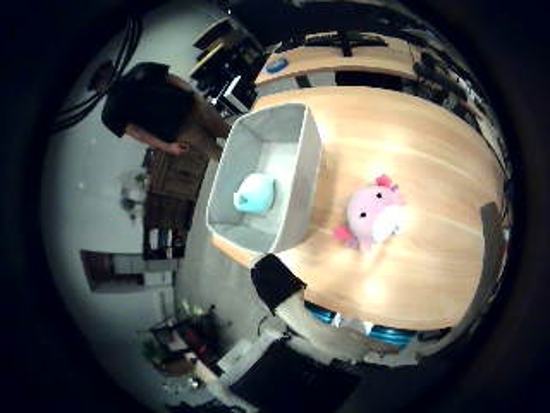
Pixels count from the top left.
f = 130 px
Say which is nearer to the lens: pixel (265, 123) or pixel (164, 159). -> pixel (265, 123)
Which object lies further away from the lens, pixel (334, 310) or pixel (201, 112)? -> pixel (201, 112)
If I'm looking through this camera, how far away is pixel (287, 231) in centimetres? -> 24.4 cm
